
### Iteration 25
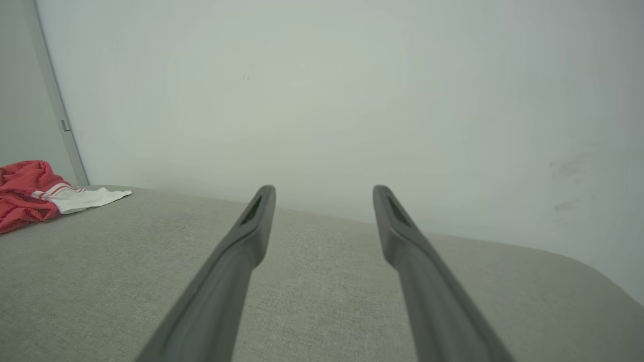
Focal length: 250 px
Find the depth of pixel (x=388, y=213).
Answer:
About 0.087 m
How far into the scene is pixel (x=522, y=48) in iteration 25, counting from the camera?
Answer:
About 0.454 m

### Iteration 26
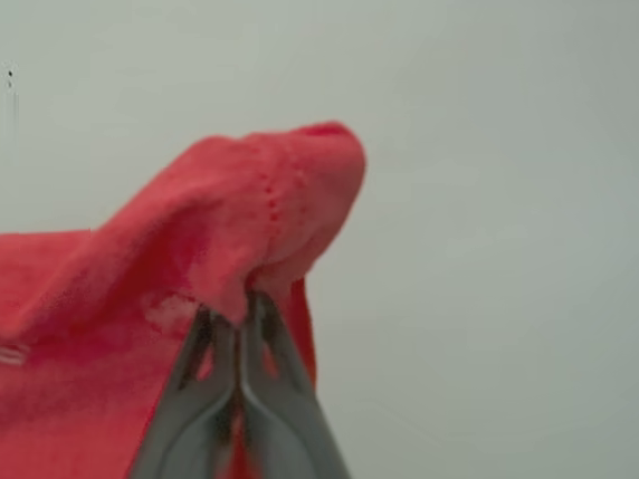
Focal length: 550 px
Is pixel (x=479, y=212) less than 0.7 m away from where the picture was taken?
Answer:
Yes
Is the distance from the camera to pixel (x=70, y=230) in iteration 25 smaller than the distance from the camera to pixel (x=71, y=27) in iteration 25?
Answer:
Yes
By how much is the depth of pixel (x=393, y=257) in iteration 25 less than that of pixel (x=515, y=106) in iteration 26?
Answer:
0.414 m
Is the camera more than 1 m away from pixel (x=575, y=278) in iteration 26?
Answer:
No
